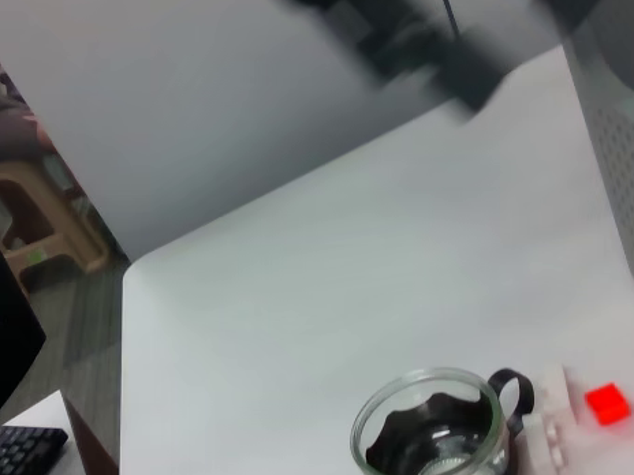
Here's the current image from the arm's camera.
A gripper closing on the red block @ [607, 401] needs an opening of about 15 mm.
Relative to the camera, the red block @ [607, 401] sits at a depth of 407 mm.
